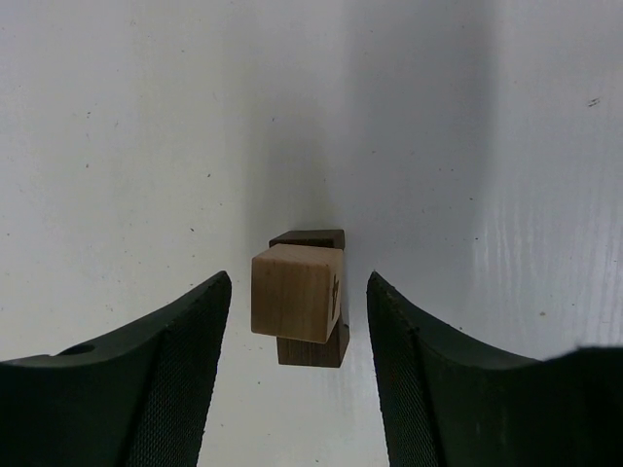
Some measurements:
How far off is the light tan cube at (294, 293) from whoever took this picture? Measure in centimetres. Round it.

14 cm

Is the dark brown block at (311, 351) less than 9 cm from where the fingers end?

Yes

